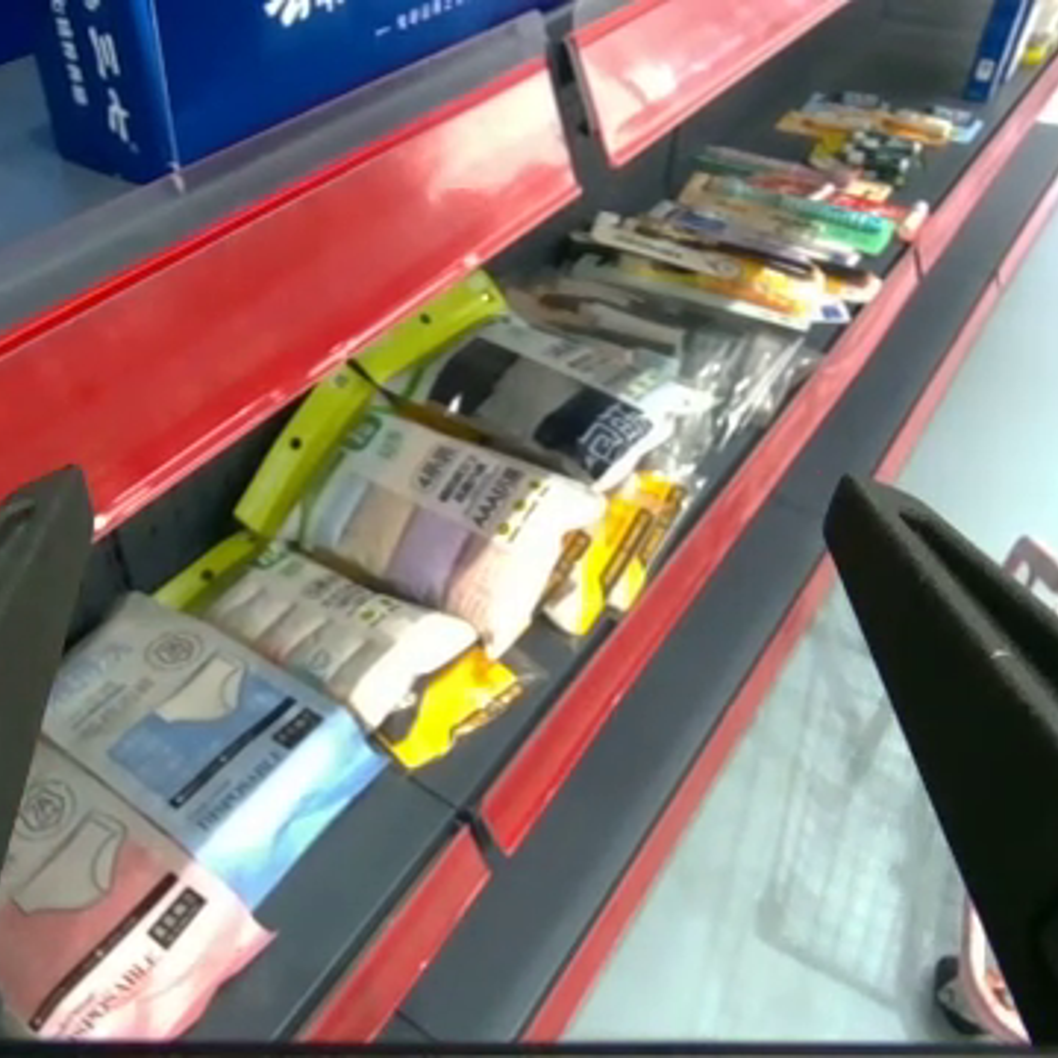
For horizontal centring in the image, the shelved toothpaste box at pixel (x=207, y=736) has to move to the right.
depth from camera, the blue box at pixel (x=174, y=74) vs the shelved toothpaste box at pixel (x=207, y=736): closer
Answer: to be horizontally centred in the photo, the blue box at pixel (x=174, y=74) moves right.
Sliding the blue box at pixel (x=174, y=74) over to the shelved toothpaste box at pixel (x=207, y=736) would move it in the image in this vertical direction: down.
